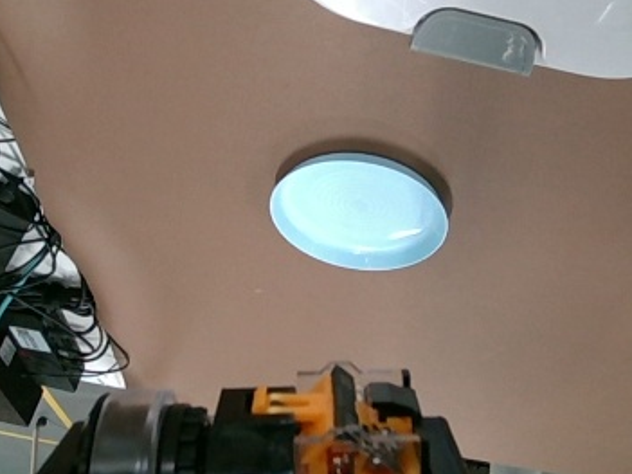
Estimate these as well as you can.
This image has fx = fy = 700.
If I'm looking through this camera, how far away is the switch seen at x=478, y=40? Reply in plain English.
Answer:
Relative to the camera, the switch seen at x=478, y=40 sits at a depth of 34.8 cm.
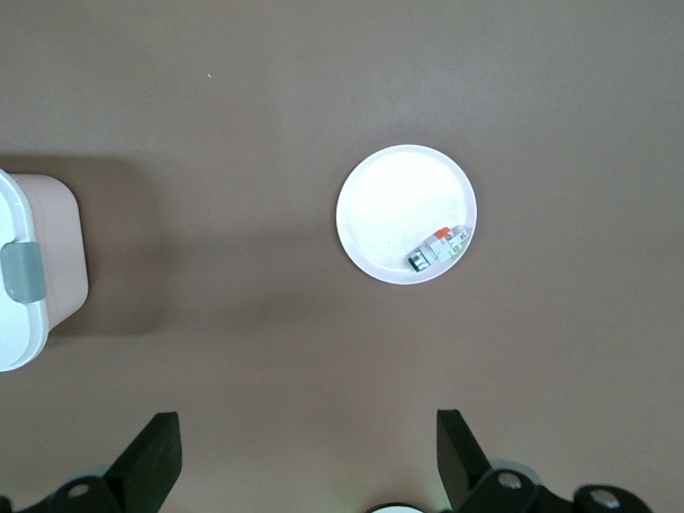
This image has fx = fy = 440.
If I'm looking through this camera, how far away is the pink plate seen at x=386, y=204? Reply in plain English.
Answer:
Relative to the camera, the pink plate seen at x=386, y=204 sits at a depth of 58.5 cm.
